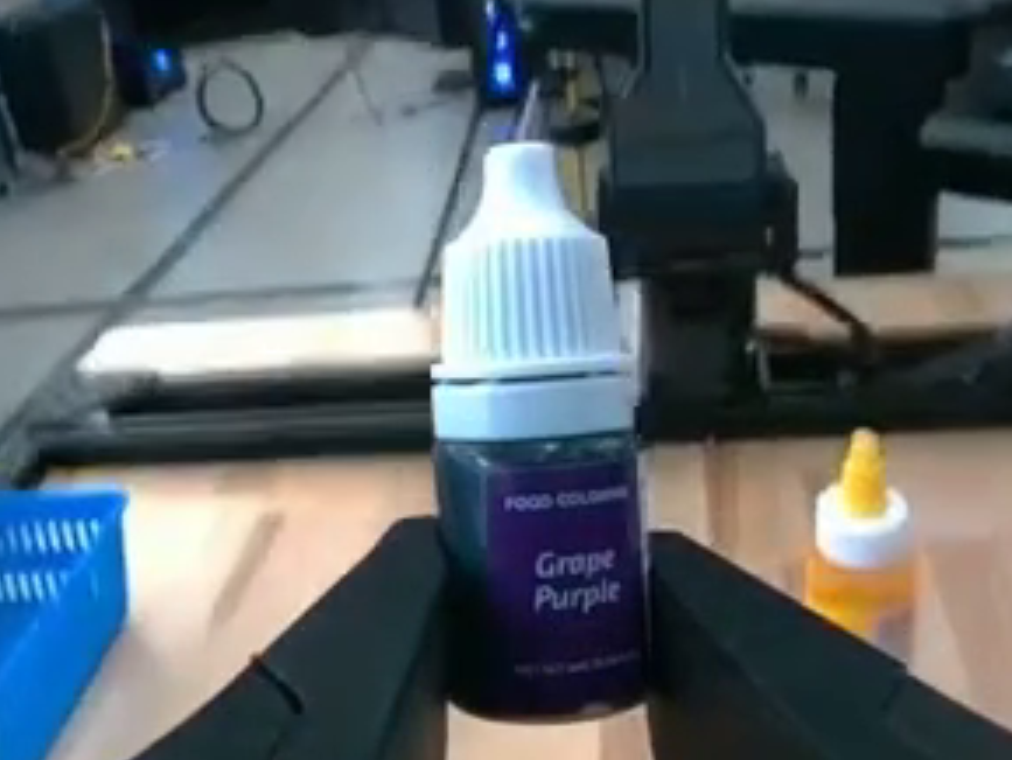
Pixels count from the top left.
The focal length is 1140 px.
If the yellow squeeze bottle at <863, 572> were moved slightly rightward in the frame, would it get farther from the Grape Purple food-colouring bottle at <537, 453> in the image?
Yes
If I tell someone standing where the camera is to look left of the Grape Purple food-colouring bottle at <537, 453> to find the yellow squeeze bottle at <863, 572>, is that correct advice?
No
